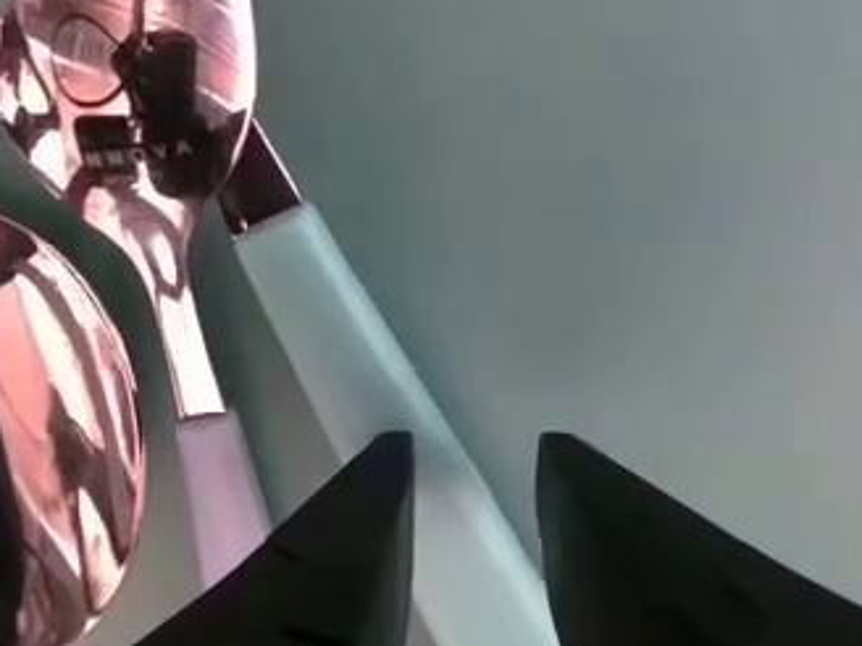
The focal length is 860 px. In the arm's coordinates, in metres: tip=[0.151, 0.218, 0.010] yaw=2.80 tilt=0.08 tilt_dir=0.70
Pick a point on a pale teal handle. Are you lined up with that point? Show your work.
Pale teal handle: at (482, 602)
Going straight down, the gripper lands at: (491, 440)
Error right in the image ≈ 0.000 m
Error up in the image ≈ -0.023 m
Image right, in the arm's axes = (cos(yaw), sin(yaw)) = (cos(2.80), sin(2.80)) = (-0.942, 0.335)
Image up, in the arm's axes = (-sin(yaw), cos(yaw)) = (-0.335, -0.942)
Move = error right * image right + error up * image up = 0.000 * (-0.942, 0.335) + (-0.023) * (-0.335, -0.942) = (0.008, 0.022) m
New position = tip + move = (0.151, 0.218) + (0.008, 0.022) = (0.159, 0.240) m
Length of the move = sqrt(0.008^2 + 0.022^2) = 0.023 m
Lined up (within 0.02 m)? 0.023 >= 0.02, so no
